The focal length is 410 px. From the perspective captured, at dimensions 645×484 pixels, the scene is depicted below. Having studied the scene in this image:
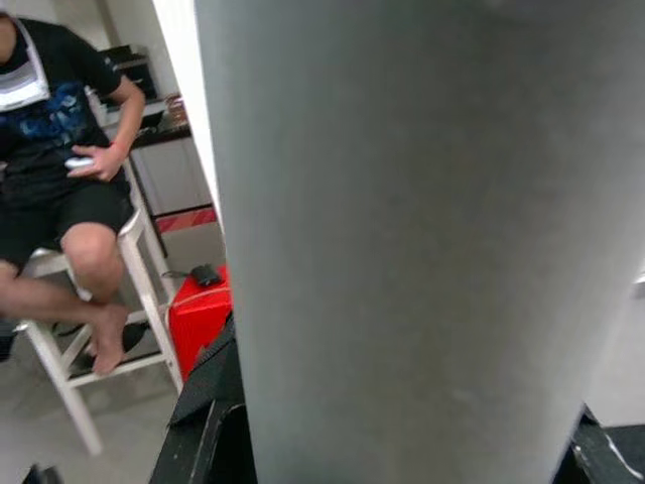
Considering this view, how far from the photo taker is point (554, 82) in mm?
39

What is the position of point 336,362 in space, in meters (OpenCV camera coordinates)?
(0.002, 0.016, 0.053)

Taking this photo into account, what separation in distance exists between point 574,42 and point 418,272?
26 millimetres

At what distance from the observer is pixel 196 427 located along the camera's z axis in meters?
0.064

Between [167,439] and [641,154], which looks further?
[167,439]

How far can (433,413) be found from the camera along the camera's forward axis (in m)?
0.053

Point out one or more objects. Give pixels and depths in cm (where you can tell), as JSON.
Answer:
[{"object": "person", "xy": [60, 193]}, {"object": "red box", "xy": [197, 323]}, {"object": "leg", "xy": [403, 232], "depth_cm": 4.4}]

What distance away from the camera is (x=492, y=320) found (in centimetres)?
4.7

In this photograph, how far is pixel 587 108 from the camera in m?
0.040

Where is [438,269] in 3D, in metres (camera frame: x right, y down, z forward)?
(0.013, 0.004, 0.045)

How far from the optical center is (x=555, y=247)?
0.147ft

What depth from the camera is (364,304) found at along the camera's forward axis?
1.90 inches

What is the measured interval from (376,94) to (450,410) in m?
0.040

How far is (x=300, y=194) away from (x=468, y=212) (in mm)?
18

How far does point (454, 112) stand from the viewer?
0.131 ft

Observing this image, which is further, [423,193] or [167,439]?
[167,439]
